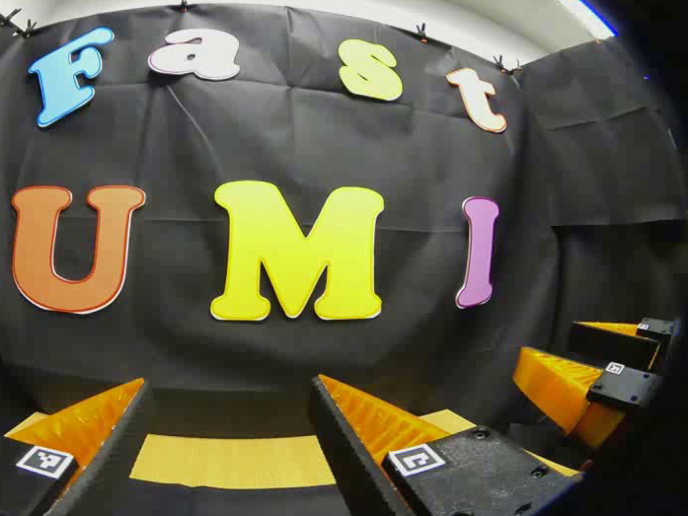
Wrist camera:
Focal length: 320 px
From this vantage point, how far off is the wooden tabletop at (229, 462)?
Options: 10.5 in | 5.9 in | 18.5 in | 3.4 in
18.5 in
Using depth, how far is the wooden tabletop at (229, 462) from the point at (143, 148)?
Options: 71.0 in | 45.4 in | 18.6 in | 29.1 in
29.1 in
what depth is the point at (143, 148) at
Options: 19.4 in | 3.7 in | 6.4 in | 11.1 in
19.4 in
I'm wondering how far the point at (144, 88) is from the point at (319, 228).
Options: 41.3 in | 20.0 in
20.0 in
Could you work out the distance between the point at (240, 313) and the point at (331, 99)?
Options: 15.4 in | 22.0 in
22.0 in
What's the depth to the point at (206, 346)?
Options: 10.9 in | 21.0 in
21.0 in
